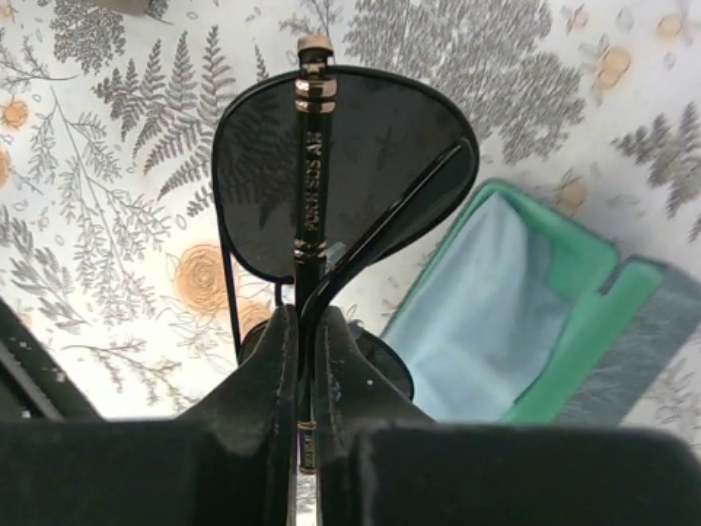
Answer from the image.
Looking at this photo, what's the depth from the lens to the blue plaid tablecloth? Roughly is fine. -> not found
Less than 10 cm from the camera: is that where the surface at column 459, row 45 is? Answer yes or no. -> no
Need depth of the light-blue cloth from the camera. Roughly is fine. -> 26 cm
